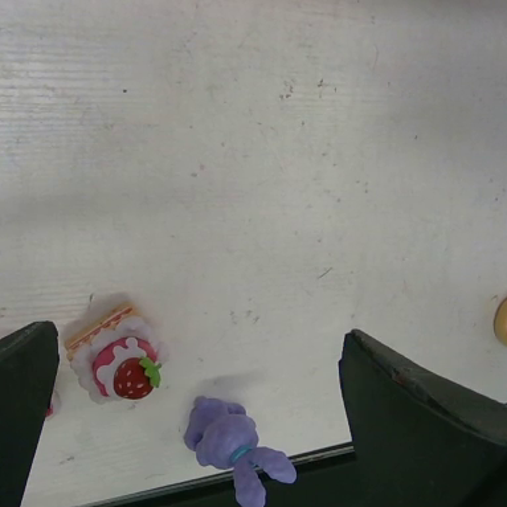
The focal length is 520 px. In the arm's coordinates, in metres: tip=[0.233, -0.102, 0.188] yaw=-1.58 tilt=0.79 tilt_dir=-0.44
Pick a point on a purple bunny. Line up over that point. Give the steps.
Purple bunny: pixel (221, 434)
Going straight down, the gripper lands at: (94, 255)
Gap right in the image ~ 0.066 m
Gap up in the image ~ -0.107 m
Image right, in the arm's axes = (cos(yaw), sin(yaw)) = (cos(-1.58), sin(-1.58)) = (-0.009, -1.000)
Image up, in the arm's axes = (-sin(yaw), cos(yaw)) = (1.000, -0.009)
Move = gap right * image right + gap up * image up = 0.066 * (-0.009, -1.000) + (-0.107) * (1.000, -0.009) = (-0.108, -0.065) m
Target = tip + move = (0.233, -0.102) + (-0.108, -0.065) = (0.125, -0.167) m
Distance to move = sqrt((-0.108)**2 + (-0.065)**2) = 0.126 m
Lined up before moving (within 0.02 m)? 0.126 >= 0.02, so no
